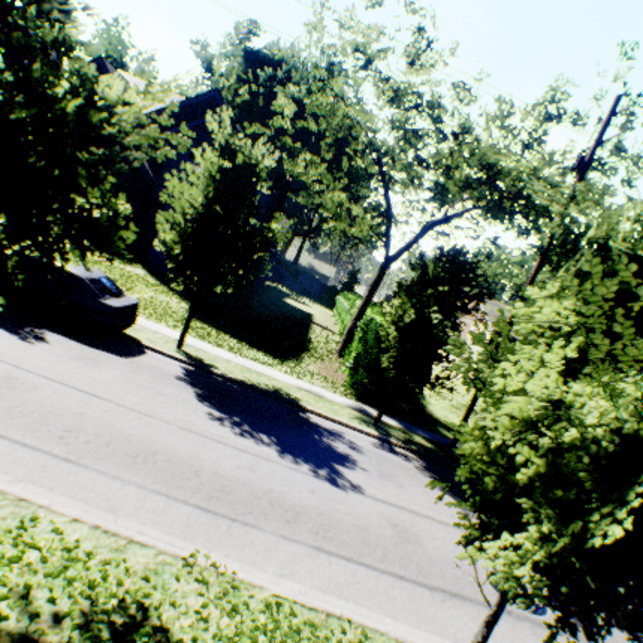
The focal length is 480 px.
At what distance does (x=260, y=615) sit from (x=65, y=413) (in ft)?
17.6

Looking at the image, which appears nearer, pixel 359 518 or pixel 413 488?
pixel 359 518

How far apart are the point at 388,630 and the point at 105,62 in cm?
3554

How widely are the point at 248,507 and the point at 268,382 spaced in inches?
323

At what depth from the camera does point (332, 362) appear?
22.6 m

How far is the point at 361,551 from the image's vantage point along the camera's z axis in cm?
787

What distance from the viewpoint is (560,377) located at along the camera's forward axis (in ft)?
12.6

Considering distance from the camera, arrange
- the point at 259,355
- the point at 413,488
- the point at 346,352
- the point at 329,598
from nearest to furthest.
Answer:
the point at 329,598 < the point at 413,488 < the point at 259,355 < the point at 346,352

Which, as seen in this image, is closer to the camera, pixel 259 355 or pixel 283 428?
pixel 283 428

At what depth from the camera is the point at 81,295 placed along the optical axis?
43.7 ft

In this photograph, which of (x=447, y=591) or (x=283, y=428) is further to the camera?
(x=283, y=428)

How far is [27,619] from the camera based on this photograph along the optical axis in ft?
13.7

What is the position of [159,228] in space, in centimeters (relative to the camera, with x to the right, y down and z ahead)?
(-503, -283, 1501)

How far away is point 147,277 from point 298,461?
17.4m

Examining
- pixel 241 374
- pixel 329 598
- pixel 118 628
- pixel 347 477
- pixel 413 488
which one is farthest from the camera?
pixel 241 374

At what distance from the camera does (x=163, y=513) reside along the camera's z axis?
6764mm

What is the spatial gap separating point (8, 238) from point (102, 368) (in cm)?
712

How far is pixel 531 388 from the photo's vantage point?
3842 millimetres

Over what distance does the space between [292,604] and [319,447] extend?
624cm

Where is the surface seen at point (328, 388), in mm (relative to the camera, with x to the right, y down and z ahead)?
(262, 2718, 18908)

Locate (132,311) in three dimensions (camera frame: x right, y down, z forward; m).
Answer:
(-5.71, -0.24, 14.40)

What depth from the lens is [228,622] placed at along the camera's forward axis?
16.6 ft

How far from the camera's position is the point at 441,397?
2405cm
